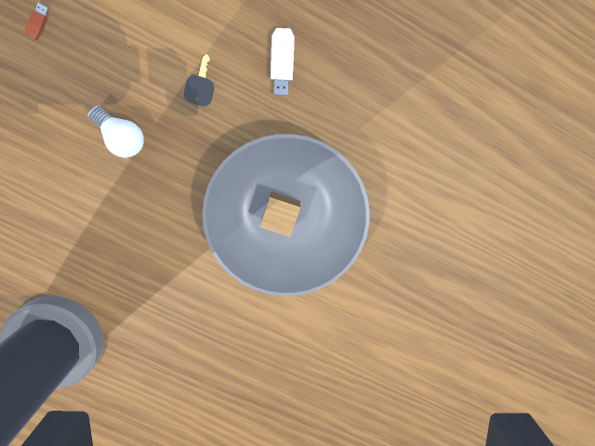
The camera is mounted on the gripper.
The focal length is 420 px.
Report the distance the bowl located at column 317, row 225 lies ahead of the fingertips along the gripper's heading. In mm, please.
I'd say 284 millimeters.
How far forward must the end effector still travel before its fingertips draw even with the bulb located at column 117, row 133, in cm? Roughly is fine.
I'd say 26 centimeters.
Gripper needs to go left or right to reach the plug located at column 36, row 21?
Left for the plug located at column 36, row 21.
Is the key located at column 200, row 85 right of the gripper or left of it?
Left, as far as I can tell.
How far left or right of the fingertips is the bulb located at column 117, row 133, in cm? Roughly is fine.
Estimate: 14 centimeters left.
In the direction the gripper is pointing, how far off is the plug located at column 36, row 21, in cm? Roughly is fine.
Looks like 28 centimeters.
